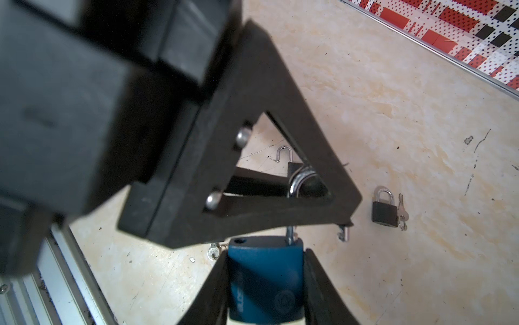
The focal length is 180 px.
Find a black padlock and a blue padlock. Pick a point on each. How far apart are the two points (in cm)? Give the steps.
Black padlock: at (384, 212), depth ≈ 26.4 cm
Blue padlock: at (265, 262), depth ≈ 8.3 cm
Difference across the image ≈ 17.8 cm
Depth difference = 26.4 - 8.3 = 18.1 cm
Total distance = √(difference across the image² + depth difference²) = √(17.8² + 18.1²) = 25.4 cm
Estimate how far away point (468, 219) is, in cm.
27.1
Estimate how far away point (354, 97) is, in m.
0.35
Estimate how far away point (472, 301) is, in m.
0.23
